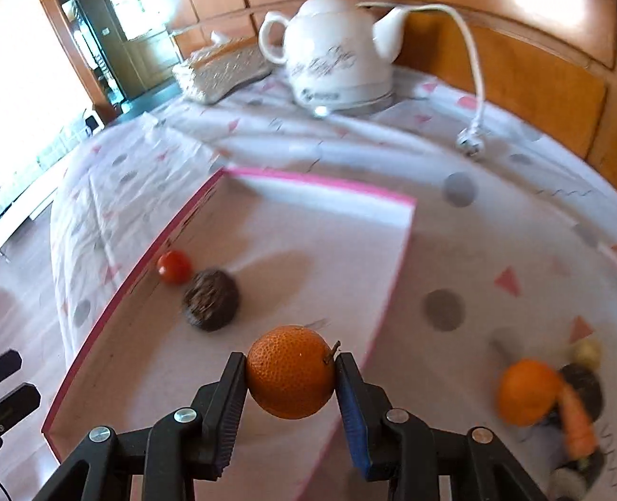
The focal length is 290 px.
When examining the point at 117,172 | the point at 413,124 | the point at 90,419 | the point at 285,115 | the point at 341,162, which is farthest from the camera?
the point at 117,172

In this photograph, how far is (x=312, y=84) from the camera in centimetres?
34.4

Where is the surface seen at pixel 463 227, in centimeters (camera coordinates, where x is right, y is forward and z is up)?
(13.0, 22.0, 2.2)

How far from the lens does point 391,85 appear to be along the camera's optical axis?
1.204ft

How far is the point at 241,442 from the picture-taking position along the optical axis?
14.3cm

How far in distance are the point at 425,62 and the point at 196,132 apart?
37.5cm

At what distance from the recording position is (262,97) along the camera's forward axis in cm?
46.2

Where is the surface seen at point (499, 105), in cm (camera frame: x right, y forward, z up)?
(26.0, 29.9, 20.5)

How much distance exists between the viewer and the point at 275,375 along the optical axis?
0.320 ft

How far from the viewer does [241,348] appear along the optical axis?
18.3cm

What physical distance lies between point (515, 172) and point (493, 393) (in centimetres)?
23.7

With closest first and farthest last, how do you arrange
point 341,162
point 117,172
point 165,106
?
point 341,162 → point 117,172 → point 165,106

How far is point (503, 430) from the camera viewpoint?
12.6cm

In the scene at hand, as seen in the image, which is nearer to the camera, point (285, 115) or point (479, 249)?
point (479, 249)

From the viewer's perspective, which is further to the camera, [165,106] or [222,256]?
[165,106]

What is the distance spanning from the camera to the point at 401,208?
210 millimetres

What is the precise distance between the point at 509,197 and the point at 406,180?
0.319 ft

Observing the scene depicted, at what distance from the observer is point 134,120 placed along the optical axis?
0.576 meters

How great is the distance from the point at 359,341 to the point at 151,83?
4631 millimetres

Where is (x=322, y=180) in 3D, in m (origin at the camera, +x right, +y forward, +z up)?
(0.012, 0.239, 0.059)

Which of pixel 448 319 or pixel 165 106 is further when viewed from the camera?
pixel 165 106

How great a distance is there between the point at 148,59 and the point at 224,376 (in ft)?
15.254

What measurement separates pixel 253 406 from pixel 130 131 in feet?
2.138
